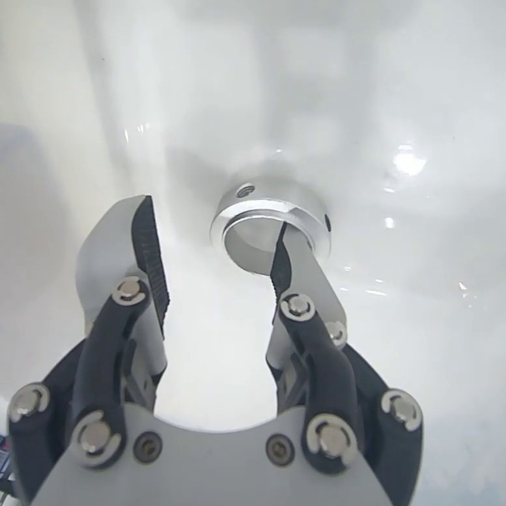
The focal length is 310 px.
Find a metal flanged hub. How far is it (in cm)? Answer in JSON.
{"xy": [251, 213], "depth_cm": 12.0}
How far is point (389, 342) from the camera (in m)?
0.18
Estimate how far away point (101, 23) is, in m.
0.10
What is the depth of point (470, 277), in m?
0.13
